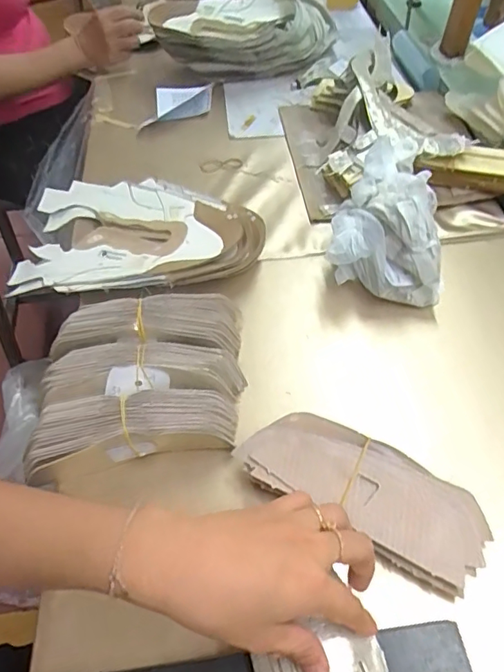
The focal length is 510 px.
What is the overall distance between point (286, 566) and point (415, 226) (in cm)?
34.8

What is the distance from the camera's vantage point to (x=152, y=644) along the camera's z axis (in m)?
0.349

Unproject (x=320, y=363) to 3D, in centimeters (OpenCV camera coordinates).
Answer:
(6.7, 2.8, 50.6)

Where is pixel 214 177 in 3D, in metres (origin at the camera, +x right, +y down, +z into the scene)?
(-0.051, -0.214, 0.701)

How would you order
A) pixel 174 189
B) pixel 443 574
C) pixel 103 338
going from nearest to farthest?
1. pixel 443 574
2. pixel 103 338
3. pixel 174 189

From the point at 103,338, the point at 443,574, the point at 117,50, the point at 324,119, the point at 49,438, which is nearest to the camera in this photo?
the point at 443,574

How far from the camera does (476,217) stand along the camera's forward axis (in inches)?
24.41

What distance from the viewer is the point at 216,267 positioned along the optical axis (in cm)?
54.8

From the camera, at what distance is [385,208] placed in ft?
1.665

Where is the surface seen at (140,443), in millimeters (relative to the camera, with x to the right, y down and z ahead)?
(-89, 86, 404)

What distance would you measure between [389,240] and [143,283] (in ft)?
0.828

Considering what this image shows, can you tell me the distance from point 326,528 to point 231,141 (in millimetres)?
614

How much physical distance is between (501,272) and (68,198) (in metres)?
0.533

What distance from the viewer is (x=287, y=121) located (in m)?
0.785

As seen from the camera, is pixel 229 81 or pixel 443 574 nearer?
pixel 443 574

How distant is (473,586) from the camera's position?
38.0 cm

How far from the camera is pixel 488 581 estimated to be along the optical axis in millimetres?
382

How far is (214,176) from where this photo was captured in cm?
70.1

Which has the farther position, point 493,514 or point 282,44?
point 282,44

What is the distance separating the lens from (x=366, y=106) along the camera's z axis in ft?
2.191

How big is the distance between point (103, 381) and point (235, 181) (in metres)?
0.373

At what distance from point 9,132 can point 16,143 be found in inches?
1.73

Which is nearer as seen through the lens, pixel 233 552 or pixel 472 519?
pixel 233 552
